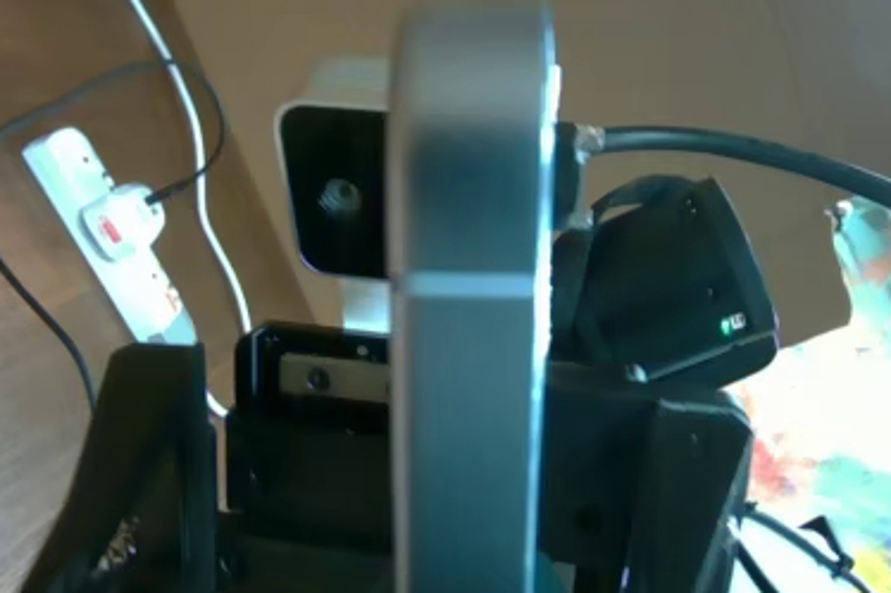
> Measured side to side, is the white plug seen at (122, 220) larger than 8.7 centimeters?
nope
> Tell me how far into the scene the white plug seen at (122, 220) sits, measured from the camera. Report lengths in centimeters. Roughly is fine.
approximately 59 centimeters
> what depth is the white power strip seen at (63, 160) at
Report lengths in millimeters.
approximately 586 millimeters
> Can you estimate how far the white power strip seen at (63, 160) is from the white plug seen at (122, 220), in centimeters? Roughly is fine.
approximately 6 centimeters
